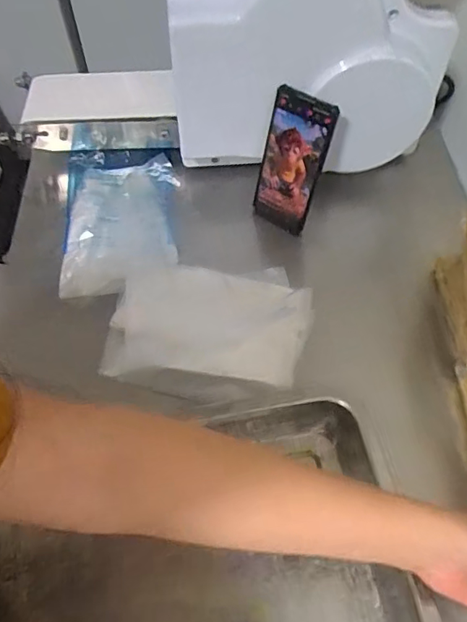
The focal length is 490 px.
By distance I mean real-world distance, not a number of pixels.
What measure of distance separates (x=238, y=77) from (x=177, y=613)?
614mm

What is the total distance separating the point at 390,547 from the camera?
31.9cm

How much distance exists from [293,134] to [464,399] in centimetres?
34.0

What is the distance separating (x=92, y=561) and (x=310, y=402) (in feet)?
0.812

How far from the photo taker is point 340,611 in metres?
0.425

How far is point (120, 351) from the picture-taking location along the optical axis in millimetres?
533

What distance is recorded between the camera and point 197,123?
76.5 cm

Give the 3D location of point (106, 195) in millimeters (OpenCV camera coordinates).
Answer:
(-173, -156, 658)

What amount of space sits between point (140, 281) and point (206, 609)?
353mm

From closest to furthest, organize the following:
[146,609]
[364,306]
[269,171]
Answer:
1. [146,609]
2. [269,171]
3. [364,306]

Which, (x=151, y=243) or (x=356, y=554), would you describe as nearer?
(x=356, y=554)

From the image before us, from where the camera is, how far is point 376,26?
0.552m

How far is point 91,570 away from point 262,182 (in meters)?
0.471

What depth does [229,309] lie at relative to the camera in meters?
0.562

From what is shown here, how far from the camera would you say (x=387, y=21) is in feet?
1.791

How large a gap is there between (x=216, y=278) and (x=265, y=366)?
14.4 cm

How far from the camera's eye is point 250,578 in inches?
17.32

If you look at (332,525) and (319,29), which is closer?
(332,525)

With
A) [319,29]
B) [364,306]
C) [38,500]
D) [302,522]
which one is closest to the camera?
[38,500]

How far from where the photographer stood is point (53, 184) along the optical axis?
0.749 m

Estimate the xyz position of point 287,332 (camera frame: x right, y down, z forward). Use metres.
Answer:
(0.056, 0.023, 0.520)

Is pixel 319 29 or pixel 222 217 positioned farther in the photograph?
pixel 222 217

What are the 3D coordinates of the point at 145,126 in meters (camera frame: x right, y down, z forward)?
(-0.124, -0.257, 0.682)
